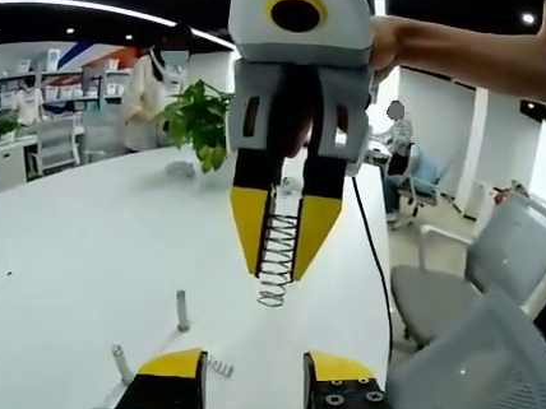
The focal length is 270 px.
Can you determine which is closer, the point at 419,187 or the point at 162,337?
the point at 162,337

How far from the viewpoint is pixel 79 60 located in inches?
151.74

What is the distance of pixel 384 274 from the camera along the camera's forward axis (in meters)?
0.483

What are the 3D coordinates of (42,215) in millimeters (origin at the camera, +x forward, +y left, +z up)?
(503, 586, -13)

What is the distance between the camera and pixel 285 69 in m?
0.148

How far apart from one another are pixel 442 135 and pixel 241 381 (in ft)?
18.847

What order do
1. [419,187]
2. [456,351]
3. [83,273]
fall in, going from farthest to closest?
1. [419,187]
2. [83,273]
3. [456,351]

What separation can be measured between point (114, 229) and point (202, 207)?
24.3 centimetres

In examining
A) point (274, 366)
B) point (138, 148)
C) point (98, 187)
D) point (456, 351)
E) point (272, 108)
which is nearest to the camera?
point (272, 108)

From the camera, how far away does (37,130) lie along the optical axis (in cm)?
187.6

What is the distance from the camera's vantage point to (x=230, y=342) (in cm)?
29.1

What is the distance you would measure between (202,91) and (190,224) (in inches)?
17.50

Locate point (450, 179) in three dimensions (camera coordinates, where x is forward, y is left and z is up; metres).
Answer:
(4.627, -3.631, 0.602)

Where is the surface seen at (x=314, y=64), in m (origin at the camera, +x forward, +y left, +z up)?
(0.146, -0.025, 0.085)

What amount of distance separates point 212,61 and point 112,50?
239.8 cm

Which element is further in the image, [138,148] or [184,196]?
[138,148]

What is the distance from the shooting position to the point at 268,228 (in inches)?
5.70

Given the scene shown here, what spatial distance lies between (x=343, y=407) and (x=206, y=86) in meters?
0.970

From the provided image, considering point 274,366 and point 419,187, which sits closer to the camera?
point 274,366

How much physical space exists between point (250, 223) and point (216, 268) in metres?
0.321

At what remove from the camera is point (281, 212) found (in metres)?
0.719

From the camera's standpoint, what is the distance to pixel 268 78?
14.8 centimetres

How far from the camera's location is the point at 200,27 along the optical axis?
475.3cm
